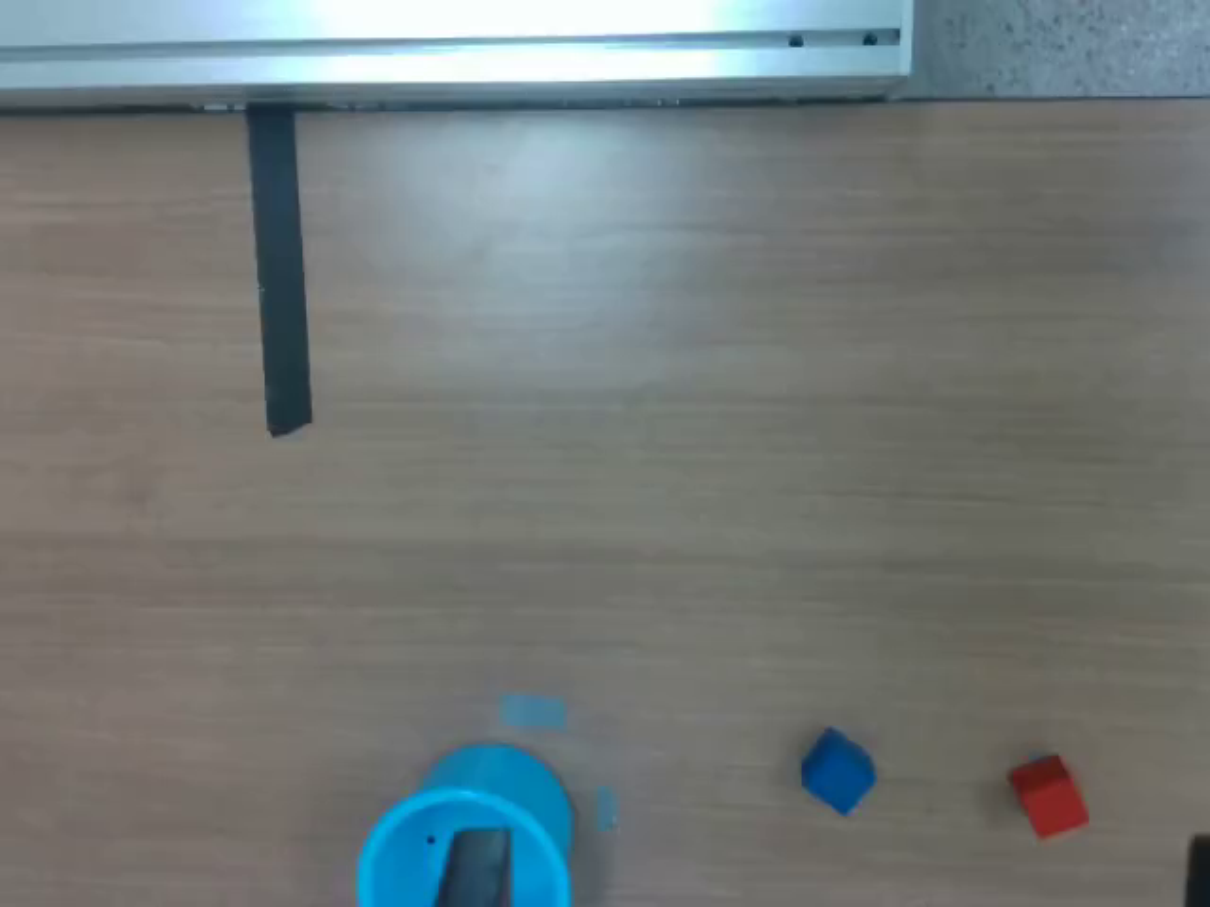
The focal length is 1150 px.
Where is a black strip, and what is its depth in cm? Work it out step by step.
Pixel: (271, 123)
Opposite edges: (269, 109), (291, 431)
Apparent size = √((291 - 269)² + (431 - 109)²) = 323 px
True size ≈ 15.6 cm
Depth = focal length · true size / apparent size = 1150 · 15.6 / 323 = 55.5 cm
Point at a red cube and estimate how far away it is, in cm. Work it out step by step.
Pixel: (1048, 792)
Opposite edges: (1026, 808), (1075, 784)
Apparent size = √((1075 - 1026)² + (808 - 784)²) = 55 px
True size ≈ 2.5 cm
Depth = focal length · true size / apparent size = 1150 · 2.5 / 55 = 52.3 cm
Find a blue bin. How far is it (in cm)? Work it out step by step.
Pixel: (494, 785)
Opposite edges: (377, 825), (571, 825)
Apparent size = 571 - 377 = 194 px
True size ≈ 9.4 cm
Depth = focal length · true size / apparent size = 1150 · 9.4 / 194 = 55.7 cm
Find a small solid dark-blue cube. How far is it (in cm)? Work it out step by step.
Pixel: (838, 770)
Opposite edges: (820, 798), (857, 746)
Apparent size = √((857 - 820)² + (798 - 746)²) = 64 px
True size ≈ 3.2 cm
Depth = focal length · true size / apparent size = 1150 · 3.2 / 64 = 57.5 cm
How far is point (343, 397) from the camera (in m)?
0.578
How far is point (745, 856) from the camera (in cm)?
59.6
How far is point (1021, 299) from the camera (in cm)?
53.7
